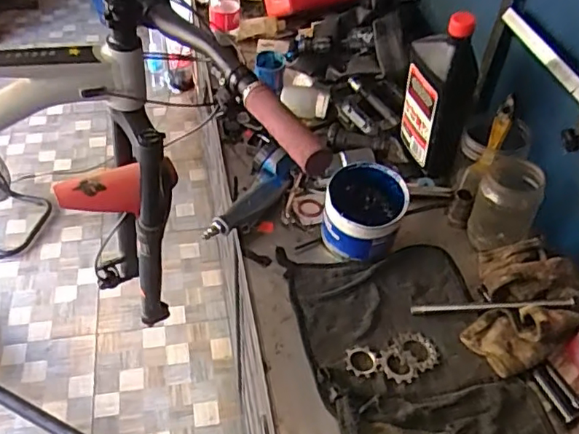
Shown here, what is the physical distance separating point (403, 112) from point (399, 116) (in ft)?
0.11

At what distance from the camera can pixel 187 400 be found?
1.49 meters

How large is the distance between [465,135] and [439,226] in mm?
129

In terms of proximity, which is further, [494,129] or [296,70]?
[296,70]

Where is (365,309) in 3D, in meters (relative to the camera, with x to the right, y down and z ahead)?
(0.093, 0.113, 0.697)

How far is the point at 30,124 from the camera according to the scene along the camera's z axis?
2142 millimetres

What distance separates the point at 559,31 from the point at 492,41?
0.415 feet

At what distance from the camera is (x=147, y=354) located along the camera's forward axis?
5.141 ft

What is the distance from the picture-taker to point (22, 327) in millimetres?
1596

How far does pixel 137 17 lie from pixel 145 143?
18.2cm

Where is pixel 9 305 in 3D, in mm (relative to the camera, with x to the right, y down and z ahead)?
(-844, 267, 1660)

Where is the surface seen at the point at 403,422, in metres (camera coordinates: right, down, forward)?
(0.118, 0.214, 0.595)

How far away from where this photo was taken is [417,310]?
69.5 cm

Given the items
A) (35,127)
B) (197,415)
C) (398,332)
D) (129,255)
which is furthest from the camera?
(35,127)

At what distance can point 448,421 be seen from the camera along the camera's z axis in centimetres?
59.9

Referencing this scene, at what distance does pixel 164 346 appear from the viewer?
1.59 metres

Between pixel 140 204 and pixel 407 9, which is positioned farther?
pixel 407 9

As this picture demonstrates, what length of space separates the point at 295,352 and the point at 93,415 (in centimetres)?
100.0

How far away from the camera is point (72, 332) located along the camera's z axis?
1596mm

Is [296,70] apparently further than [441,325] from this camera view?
Yes

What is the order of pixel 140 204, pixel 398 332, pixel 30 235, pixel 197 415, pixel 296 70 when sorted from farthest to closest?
1. pixel 30 235
2. pixel 197 415
3. pixel 296 70
4. pixel 140 204
5. pixel 398 332

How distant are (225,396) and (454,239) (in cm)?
92.3

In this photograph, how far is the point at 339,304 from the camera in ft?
2.30
